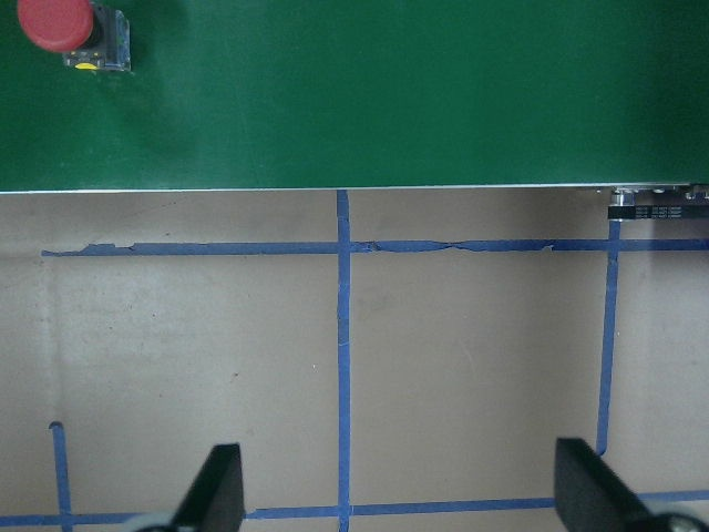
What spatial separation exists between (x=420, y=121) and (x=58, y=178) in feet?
0.82

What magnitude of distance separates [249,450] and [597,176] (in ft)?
1.18

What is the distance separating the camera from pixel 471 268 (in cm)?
44.6

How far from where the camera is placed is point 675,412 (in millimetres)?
472

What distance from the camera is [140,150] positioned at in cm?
34.8

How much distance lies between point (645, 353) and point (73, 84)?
0.51m

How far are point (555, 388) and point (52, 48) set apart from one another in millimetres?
455

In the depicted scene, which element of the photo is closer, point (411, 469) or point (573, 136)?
point (573, 136)

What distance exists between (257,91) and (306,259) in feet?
0.48

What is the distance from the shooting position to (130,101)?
1.131 ft

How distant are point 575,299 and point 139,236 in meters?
0.38

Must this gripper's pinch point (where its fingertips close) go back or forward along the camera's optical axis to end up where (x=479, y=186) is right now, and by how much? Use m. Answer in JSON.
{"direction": "forward", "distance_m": 0.204}

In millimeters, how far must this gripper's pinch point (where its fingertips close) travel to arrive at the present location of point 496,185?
250

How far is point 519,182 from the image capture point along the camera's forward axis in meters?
0.36

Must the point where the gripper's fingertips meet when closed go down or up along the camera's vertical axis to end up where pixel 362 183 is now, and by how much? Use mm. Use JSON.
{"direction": "up", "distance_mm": 115}

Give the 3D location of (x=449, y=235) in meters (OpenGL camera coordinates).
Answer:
(0.079, 0.026, -0.441)

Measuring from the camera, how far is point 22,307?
42.9 cm

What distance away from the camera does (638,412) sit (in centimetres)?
47.1

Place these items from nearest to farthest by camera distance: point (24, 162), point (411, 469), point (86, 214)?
1. point (24, 162)
2. point (86, 214)
3. point (411, 469)

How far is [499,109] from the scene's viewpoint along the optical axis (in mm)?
358

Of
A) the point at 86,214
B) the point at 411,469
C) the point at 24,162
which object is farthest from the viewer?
the point at 411,469

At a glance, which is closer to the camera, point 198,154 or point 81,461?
point 198,154

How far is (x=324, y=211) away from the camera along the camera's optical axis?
43.3cm

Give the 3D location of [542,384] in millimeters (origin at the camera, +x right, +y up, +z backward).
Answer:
(166, -106, -462)

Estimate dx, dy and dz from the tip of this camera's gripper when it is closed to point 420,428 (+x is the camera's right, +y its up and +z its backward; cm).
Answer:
(4.5, -8.7, -30.1)

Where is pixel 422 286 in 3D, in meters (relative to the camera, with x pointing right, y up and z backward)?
(0.057, -0.018, -0.445)

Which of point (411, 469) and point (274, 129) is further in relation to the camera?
point (411, 469)
